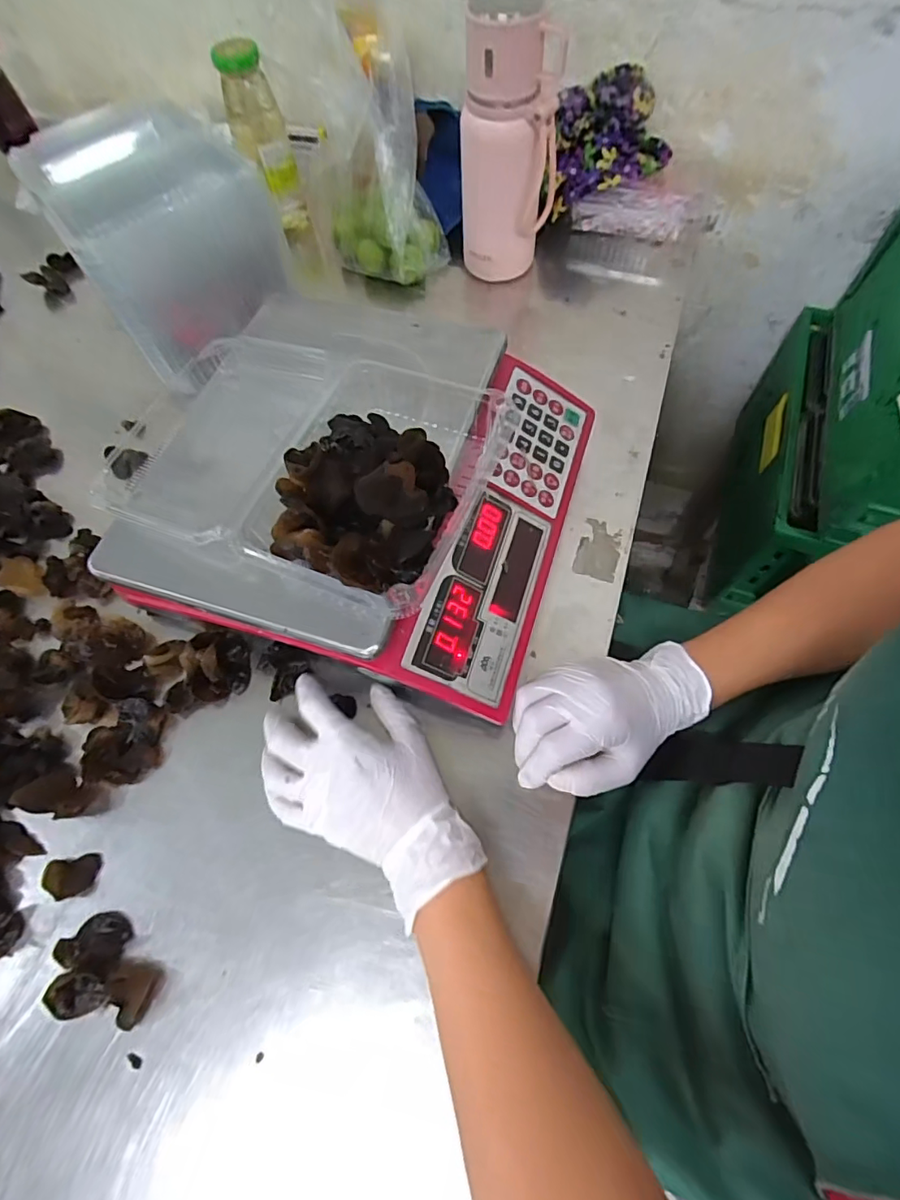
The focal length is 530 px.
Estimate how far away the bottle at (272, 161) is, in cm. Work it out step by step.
Edge pixels: (225, 39), (312, 276)
Real span ~ 31.4 cm
Span in pixels = sqrt((312 - 225)**2 + (276 - 39)**2) = 252 px
Depth = focal length * real span / span in pixels = 530 * 31.4 / 252 = 66.0 cm
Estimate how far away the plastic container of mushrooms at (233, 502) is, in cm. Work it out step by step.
Edge pixels: (94, 574), (499, 337)
Real span ~ 31.2 cm
Span in pixels = sqrt((499 - 94)**2 + (574 - 337)**2) = 469 px
Depth = focal length * real span / span in pixels = 530 * 31.2 / 469 = 35.3 cm
